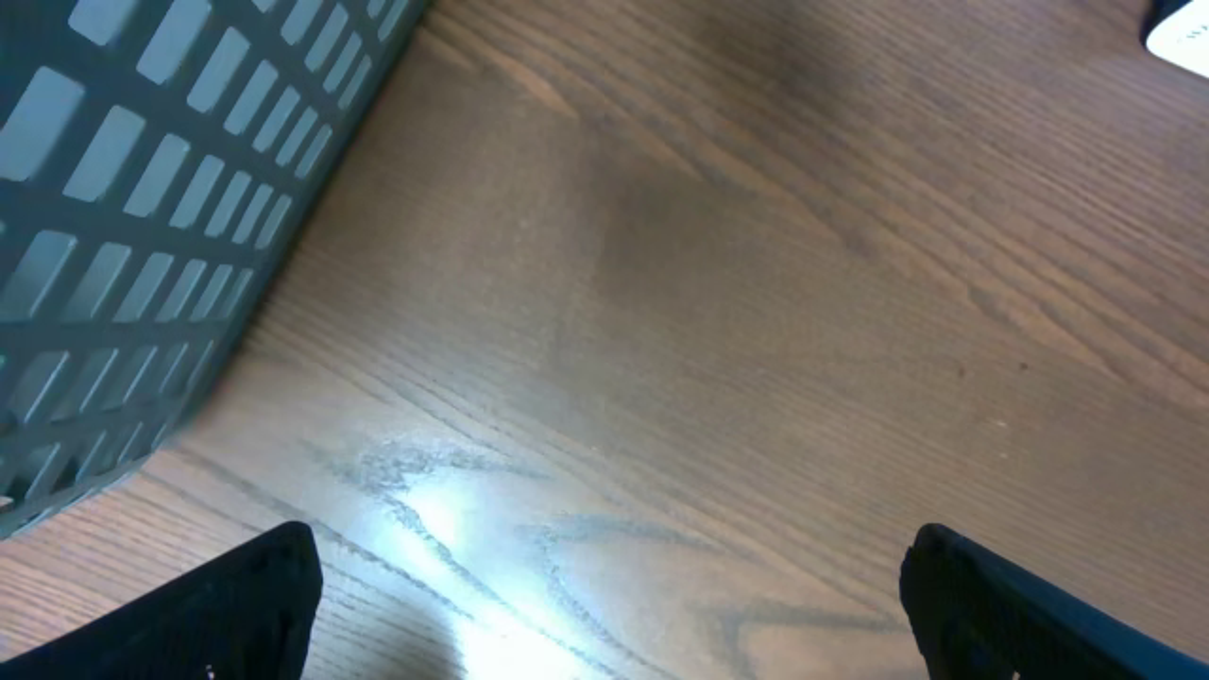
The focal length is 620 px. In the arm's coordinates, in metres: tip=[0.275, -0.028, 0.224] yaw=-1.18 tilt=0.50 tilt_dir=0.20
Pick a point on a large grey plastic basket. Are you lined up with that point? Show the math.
Large grey plastic basket: at (186, 102)
Where the gripper would land: (561, 418)
Error right in the image ≈ -0.114 m
Error up in the image ≈ 0.106 m
Image right, in the arm's axes = (cos(yaw), sin(yaw)) = (cos(-1.18), sin(-1.18)) = (0.381, -0.925)
Image up, in the arm's axes = (-sin(yaw), cos(yaw)) = (0.925, 0.381)
Move = error right × image right + error up × image up = -0.114 × (0.381, -0.925) + 0.106 × (0.925, 0.381) = (0.055, 0.146) m
New position = tip + move = (0.275, -0.028) + (0.055, 0.146) = (0.330, 0.118) m
Distance to move = √(0.055² + 0.146²) = 0.156 m
Lined up (within 0.02 m)? 0.156 ≥ 0.02, so no
